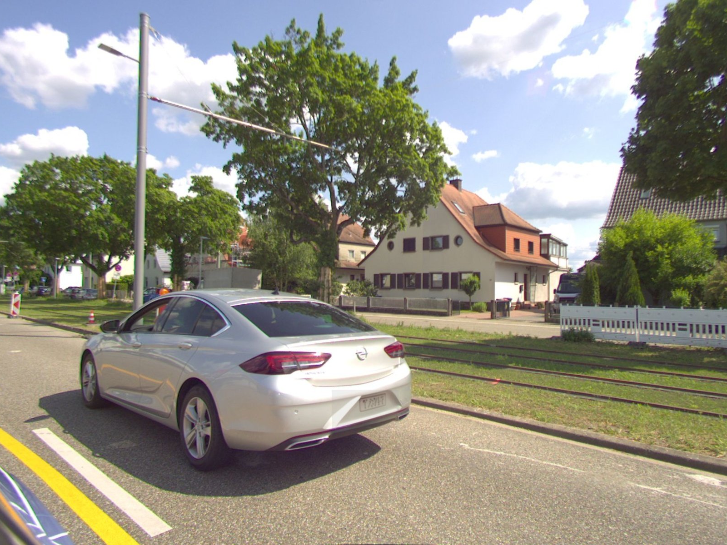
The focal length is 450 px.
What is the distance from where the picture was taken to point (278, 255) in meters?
38.0

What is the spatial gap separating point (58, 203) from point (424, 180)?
3512 cm

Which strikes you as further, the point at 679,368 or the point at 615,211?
the point at 615,211

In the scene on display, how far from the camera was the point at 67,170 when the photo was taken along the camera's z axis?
144 feet

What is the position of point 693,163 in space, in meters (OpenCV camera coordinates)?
(9.85, -3.16, 13.14)

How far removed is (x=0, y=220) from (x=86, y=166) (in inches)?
794

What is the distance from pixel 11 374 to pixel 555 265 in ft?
121

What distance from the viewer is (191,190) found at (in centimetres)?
3329

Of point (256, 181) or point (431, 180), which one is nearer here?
point (431, 180)

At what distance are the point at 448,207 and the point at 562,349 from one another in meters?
22.7

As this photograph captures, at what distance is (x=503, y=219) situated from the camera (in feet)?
109

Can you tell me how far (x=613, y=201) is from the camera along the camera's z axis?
3127cm

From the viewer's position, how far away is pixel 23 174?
41677mm

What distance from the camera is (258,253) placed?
1479 inches

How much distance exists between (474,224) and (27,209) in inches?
1612

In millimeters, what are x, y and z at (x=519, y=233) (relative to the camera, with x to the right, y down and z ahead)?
(11813, -2881, 33816)

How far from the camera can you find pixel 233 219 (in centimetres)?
3347

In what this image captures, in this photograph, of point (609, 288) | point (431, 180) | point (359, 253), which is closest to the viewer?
point (431, 180)

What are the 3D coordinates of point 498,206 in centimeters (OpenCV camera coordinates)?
(1076, -512, 3565)

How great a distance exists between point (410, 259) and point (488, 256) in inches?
272

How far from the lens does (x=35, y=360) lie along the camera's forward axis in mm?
9653

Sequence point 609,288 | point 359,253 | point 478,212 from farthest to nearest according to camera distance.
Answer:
point 359,253, point 478,212, point 609,288
